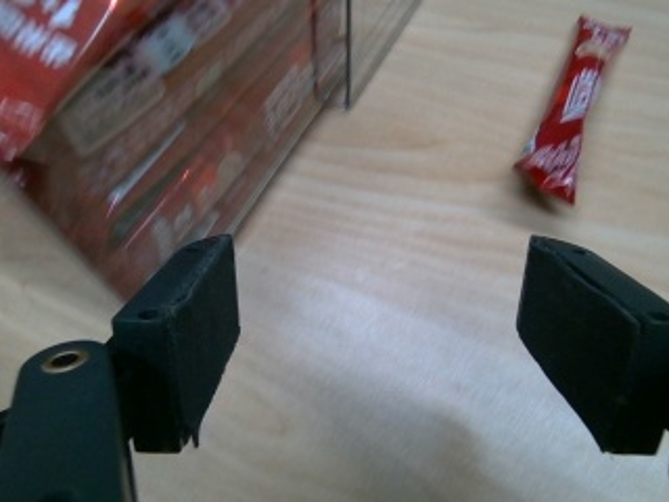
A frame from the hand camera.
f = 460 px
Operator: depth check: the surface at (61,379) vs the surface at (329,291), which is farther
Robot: the surface at (329,291)
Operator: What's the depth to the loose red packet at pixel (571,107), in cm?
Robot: 18.0cm
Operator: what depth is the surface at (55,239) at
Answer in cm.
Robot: 9.4cm
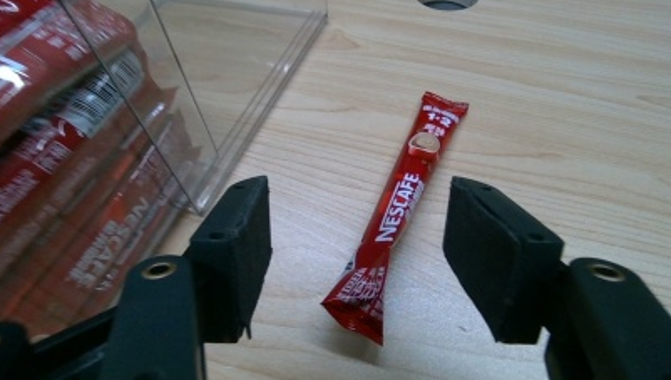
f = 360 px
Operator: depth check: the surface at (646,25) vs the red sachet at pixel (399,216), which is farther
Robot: the surface at (646,25)
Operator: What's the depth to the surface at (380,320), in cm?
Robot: 13.3cm
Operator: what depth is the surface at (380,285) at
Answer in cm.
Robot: 13.7cm
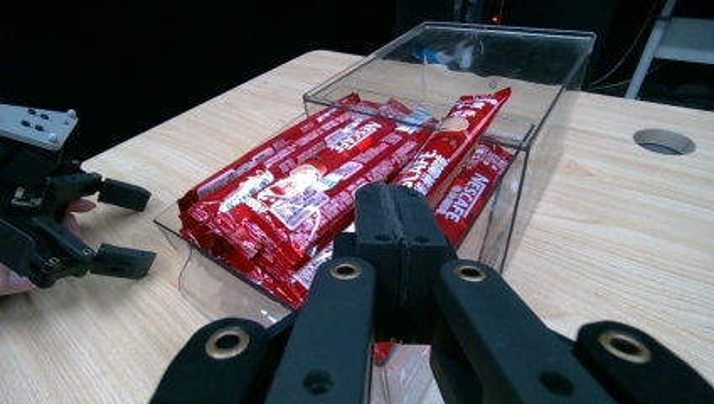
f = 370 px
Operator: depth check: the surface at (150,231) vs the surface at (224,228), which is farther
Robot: the surface at (150,231)
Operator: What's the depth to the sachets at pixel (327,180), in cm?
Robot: 17.9cm
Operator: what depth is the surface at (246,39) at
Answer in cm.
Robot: 121.6cm
